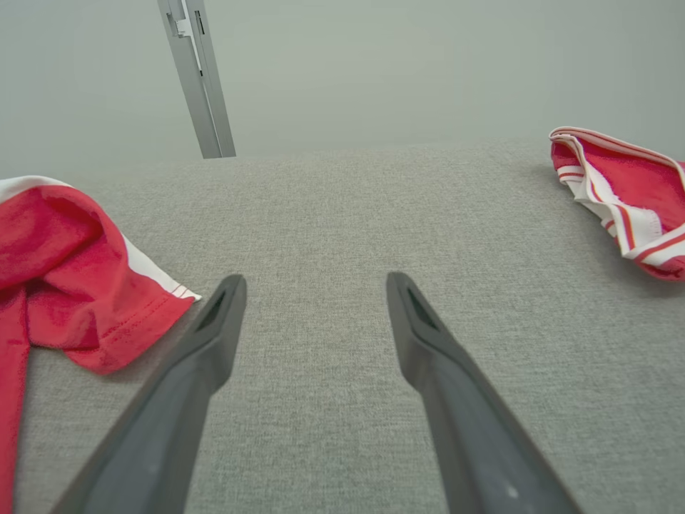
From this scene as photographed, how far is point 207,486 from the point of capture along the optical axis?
13.8 cm

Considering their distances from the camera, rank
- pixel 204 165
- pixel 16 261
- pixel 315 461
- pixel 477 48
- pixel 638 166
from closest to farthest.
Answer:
pixel 315 461 → pixel 16 261 → pixel 638 166 → pixel 204 165 → pixel 477 48

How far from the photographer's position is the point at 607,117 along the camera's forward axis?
0.704m

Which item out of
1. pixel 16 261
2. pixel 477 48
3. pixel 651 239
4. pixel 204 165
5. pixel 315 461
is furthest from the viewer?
pixel 477 48

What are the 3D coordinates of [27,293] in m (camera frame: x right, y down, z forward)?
(-0.191, 0.023, 0.188)

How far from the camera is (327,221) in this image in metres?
0.272

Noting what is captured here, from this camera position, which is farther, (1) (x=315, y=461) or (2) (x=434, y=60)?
(2) (x=434, y=60)

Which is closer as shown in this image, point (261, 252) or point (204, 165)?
point (261, 252)

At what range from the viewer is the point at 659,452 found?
15.1cm

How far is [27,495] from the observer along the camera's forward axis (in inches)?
5.17

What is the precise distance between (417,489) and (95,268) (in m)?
0.194

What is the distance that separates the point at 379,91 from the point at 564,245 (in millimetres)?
508

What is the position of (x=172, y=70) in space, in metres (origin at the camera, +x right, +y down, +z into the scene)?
(-0.313, -0.345, 0.607)

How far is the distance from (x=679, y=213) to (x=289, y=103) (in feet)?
1.924

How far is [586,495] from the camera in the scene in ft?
0.458

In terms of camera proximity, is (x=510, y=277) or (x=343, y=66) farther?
(x=343, y=66)

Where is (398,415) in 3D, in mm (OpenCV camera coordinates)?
(25, 71, 160)

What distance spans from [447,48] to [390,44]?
0.318ft

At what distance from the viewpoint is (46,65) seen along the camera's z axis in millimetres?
580

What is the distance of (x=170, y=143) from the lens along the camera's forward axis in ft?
2.262

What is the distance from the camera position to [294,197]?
0.998 ft

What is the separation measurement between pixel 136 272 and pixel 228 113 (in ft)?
1.887

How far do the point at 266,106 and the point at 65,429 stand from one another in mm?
629
